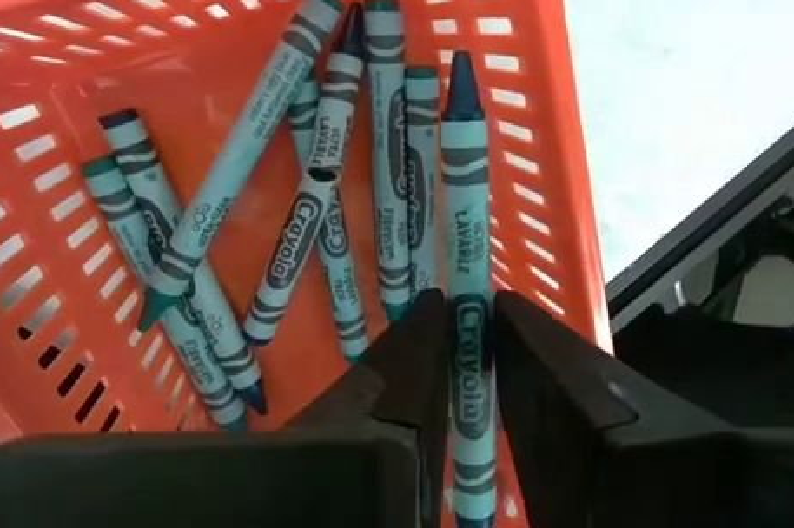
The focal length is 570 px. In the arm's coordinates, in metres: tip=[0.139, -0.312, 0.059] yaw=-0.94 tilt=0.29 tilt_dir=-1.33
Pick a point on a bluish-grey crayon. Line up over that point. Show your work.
Bluish-grey crayon: at (191, 348)
Going straight down, the gripper lands at: (471, 319)
Offset right in the image ≈ -0.058 m
Offset up in the image ≈ -0.020 m
Image right, in the arm's axes = (cos(yaw), sin(yaw)) = (cos(-0.94), sin(-0.94)) = (0.590, -0.808)
Image up, in the arm's axes = (-sin(yaw), cos(yaw)) = (0.808, 0.590)
Move = offset right × image right + offset up × image up = -0.058 × (0.590, -0.808) + (-0.020) × (0.808, 0.590) = (-0.050, 0.035) m
Target = tip + move = (0.139, -0.312) + (-0.050, 0.035) = (0.089, -0.277) m
Distance to move = √((-0.050)² + 0.035²) = 0.061 m
Already lined up (within 0.02 m)? 0.061 ≥ 0.02, so no
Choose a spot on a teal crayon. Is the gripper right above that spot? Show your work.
Teal crayon: at (384, 16)
Going straight down, the gripper lands at: (471, 319)
Offset right in the image ≈ -0.007 m
Offset up in the image ≈ 0.052 m
Image right, in the arm's axes = (cos(yaw), sin(yaw)) = (cos(-0.94), sin(-0.94)) = (0.590, -0.808)
Image up, in the arm's axes = (-sin(yaw), cos(yaw)) = (0.808, 0.590)
Move = offset right × image right + offset up × image up = -0.007 × (0.590, -0.808) + 0.052 × (0.808, 0.590) = (0.038, 0.036) m
Target = tip + move = (0.139, -0.312) + (0.038, 0.036) = (0.177, -0.276) m
Distance to move = √(0.038² + 0.036²) = 0.052 m
Lined up (within 0.02 m)? 0.052 ≥ 0.02, so no
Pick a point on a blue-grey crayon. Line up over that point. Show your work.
Blue-grey crayon: at (207, 310)
Going straight down, the gripper lands at: (471, 319)
Offset right in the image ≈ -0.052 m
Offset up in the image ≈ -0.010 m
Image right, in the arm's axes = (cos(yaw), sin(yaw)) = (cos(-0.94), sin(-0.94)) = (0.590, -0.808)
Image up, in the arm's axes = (-sin(yaw), cos(yaw)) = (0.808, 0.590)
Move = offset right × image right + offset up × image up = -0.052 × (0.590, -0.808) + (-0.010) × (0.808, 0.590) = (-0.039, 0.036) m
Target = tip + move = (0.139, -0.312) + (-0.039, 0.036) = (0.100, -0.276) m
Distance to move = √((-0.039)² + 0.036²) = 0.053 m
Already lined up (within 0.02 m)? 0.053 ≥ 0.02, so no
